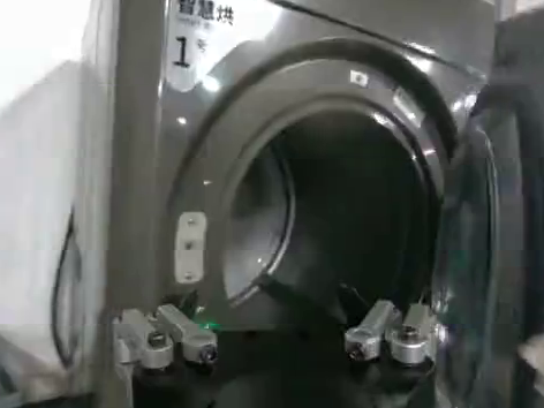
Which sits further from the lens, the point at x=211, y=93 or the point at x=348, y=163? Answer in a sentence. Answer: Comparing the point at x=211, y=93 and the point at x=348, y=163, the more distant object is the point at x=348, y=163.
What's the range from the camera to the point at x=330, y=73 in centimeters? Round it. Answer in a sentence. Answer: The point at x=330, y=73 is at a depth of 52 cm.
For this image, determine the depth of the point at x=36, y=280. [centimeters] Round it. Answer in a sentence. Answer: The camera is separated from the point at x=36, y=280 by 89 cm.
